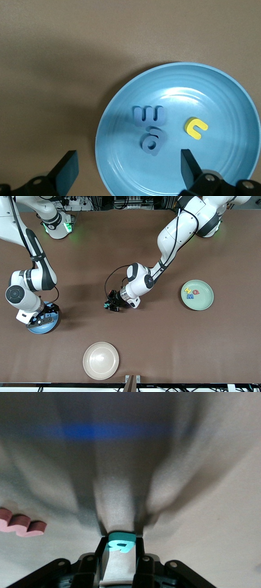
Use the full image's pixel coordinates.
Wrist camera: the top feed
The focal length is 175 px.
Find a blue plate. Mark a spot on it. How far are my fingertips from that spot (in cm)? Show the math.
Where the fingertips would meet: pixel (129, 152), depth ≈ 16.4 cm
Blue plate: pixel (230, 115), depth ≈ 22.0 cm
Ahead = object depth − fingertip depth = 22.0 − 16.4 = 5.6 cm
Right of the fingertips ≈ 12.4 cm
Down from the fingertips ≈ -2.6 cm
Distance = √(ahead² + right² + down²) = √(5.6² + 12.4² + (-2.6)²) = 13.9 cm
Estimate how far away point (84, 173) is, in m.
0.220
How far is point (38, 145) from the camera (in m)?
0.210
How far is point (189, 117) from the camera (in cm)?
22.0
